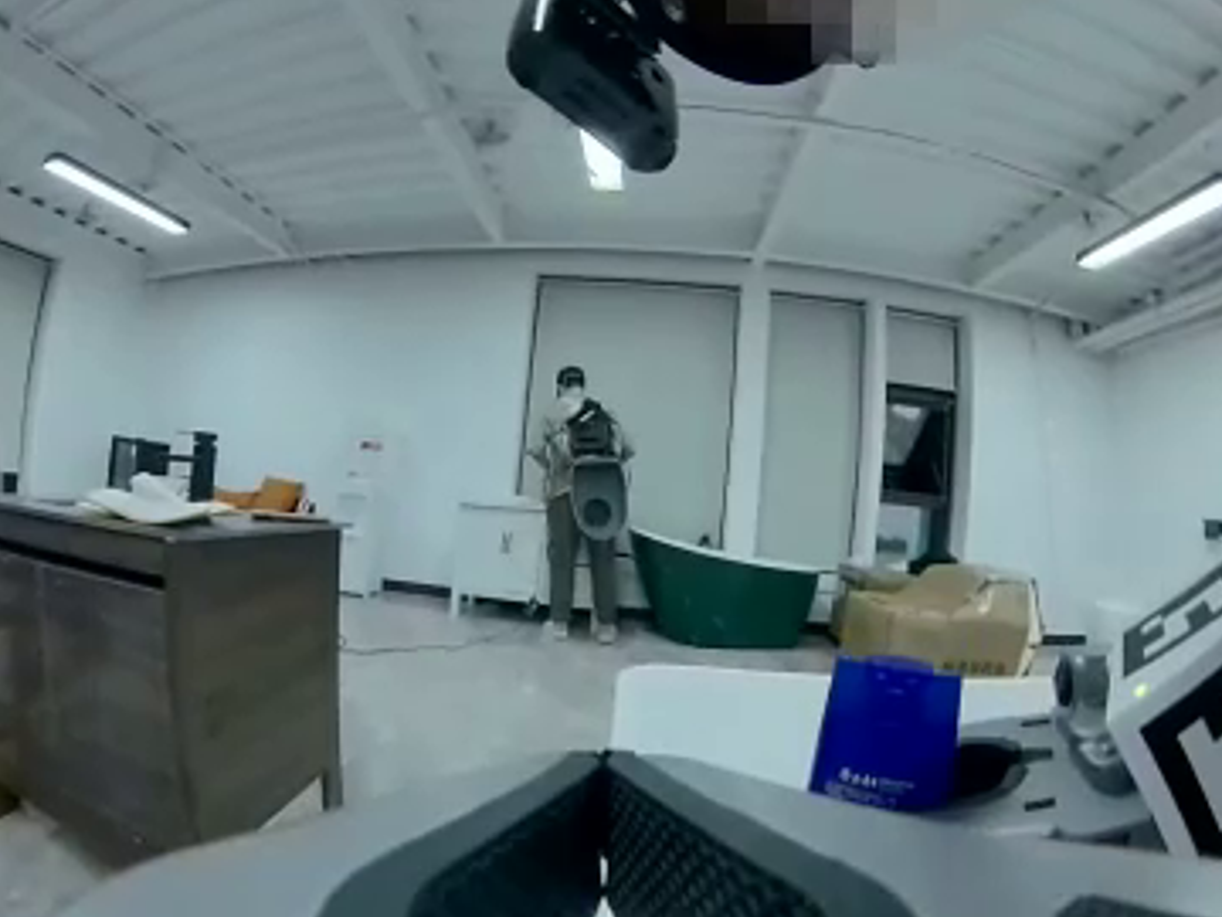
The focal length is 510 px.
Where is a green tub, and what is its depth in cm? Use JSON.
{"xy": [721, 589], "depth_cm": 290.7}
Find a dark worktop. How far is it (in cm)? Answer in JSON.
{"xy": [242, 531], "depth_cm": 73.7}
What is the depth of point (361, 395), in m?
3.66
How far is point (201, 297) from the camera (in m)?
3.71
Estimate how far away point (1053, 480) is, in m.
3.20
